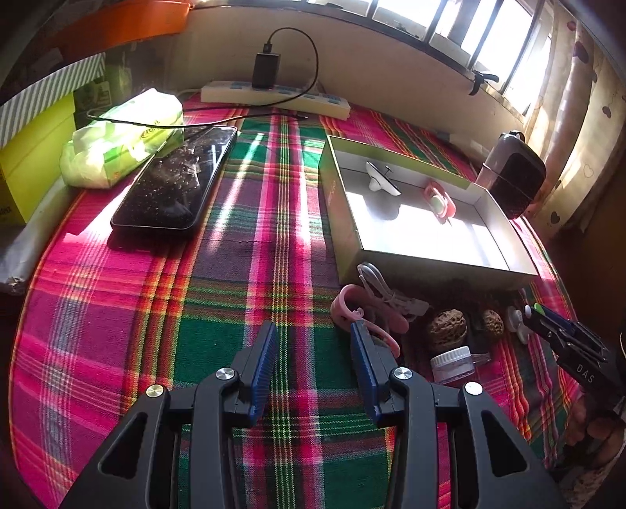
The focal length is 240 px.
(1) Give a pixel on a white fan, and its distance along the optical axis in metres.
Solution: No white fan in view.
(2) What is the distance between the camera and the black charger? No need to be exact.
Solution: 0.29 meters.
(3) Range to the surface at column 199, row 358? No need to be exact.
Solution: 0.11 meters.
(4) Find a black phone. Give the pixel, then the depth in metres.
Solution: column 176, row 182, 0.16 meters
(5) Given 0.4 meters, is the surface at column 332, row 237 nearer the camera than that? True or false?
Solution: True.
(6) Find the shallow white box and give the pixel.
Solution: column 442, row 262
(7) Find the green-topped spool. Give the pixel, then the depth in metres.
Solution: Not in this picture.
